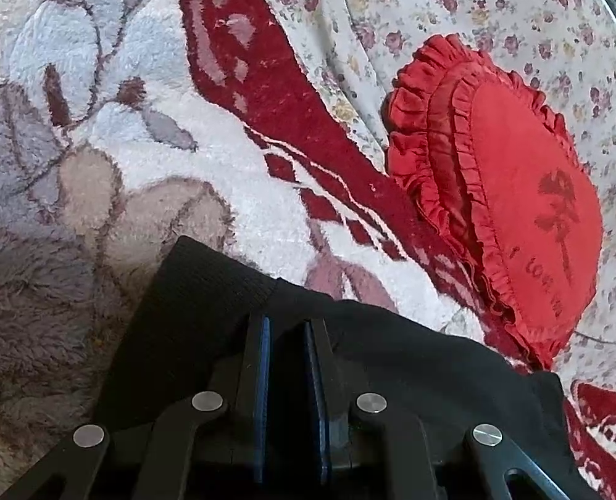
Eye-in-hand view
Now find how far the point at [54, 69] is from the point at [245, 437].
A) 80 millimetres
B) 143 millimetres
B
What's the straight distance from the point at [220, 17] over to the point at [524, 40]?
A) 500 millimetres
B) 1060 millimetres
A
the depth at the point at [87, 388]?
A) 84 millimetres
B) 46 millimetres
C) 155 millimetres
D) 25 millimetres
A
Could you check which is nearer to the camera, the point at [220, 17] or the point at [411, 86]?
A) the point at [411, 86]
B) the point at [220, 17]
B
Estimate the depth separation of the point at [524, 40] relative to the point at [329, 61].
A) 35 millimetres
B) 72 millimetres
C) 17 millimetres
B
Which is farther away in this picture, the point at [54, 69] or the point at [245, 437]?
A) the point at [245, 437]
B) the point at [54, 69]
B
